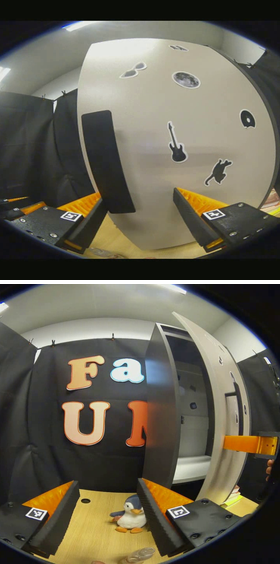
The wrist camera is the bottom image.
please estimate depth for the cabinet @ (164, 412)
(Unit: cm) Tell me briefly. The cabinet @ (164, 412) lies at roughly 40.5 cm from the camera.
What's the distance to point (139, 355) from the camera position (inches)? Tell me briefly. The camera sees point (139, 355) at a depth of 32.6 in.
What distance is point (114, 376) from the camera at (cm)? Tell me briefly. Point (114, 376) appears at a camera distance of 77.3 cm.
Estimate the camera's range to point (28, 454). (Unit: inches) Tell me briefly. The range from the camera to point (28, 454) is 21.7 in.
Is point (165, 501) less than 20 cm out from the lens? Yes
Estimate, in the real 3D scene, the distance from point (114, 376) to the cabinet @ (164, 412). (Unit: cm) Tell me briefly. The actual distance between point (114, 376) and the cabinet @ (164, 412) is close to 54.2 cm.
